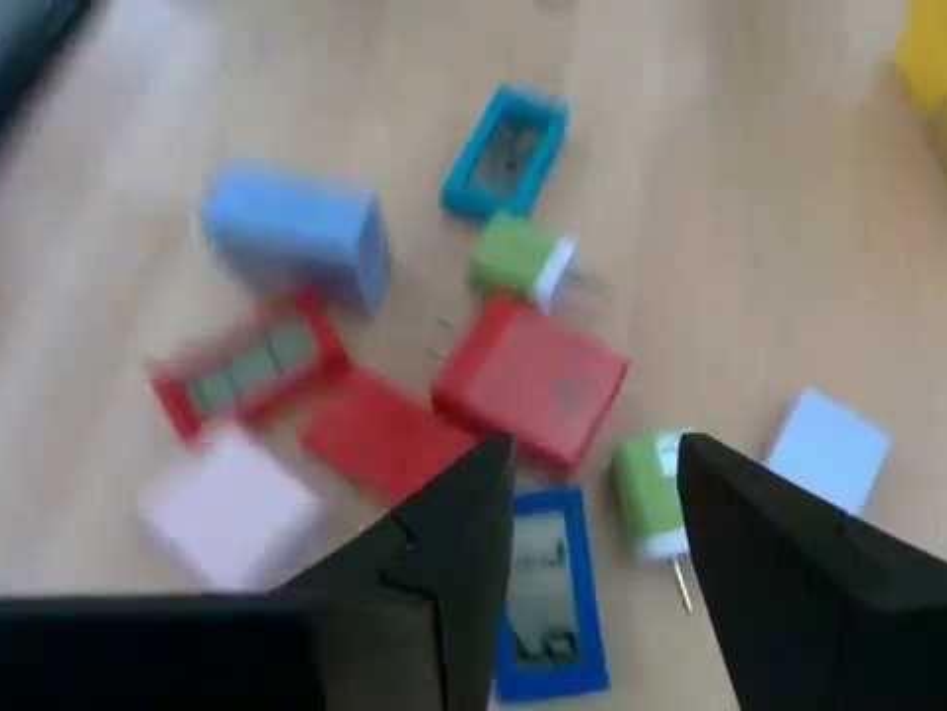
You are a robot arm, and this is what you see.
Is the light blue cube seen at 296,230 positioned less than 20 cm from the arm's fingertips? Write 1 for yes and 0 for no.
1
Does the red plastic block seen at 529,384 lie on the left-hand or right-hand side of the gripper?
Left.
I need to line up with the light blue block seen at 831,447. How far sideways?
Right: 8.6 cm.
